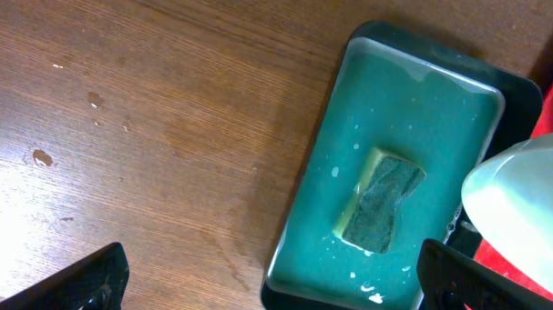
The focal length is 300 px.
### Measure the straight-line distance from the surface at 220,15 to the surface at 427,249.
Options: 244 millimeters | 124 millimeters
244 millimeters

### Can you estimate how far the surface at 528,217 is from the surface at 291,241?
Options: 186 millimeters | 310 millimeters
186 millimeters

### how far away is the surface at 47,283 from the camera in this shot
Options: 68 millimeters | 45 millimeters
68 millimeters

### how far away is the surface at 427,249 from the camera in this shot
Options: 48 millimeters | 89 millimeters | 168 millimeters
89 millimeters

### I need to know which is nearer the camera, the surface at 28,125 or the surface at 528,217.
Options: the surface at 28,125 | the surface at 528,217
the surface at 528,217

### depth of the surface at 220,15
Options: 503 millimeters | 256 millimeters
256 millimeters

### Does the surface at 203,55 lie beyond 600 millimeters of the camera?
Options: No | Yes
No

